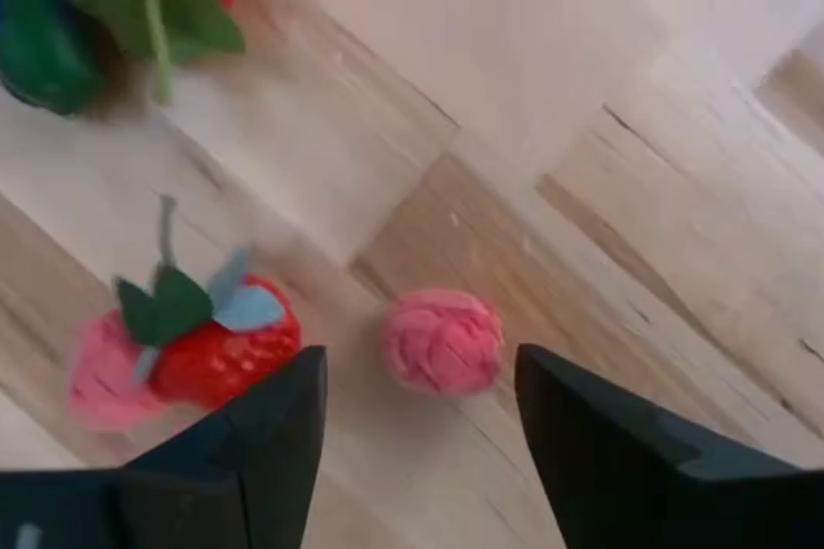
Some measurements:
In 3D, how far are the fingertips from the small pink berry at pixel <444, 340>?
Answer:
0.007 meters
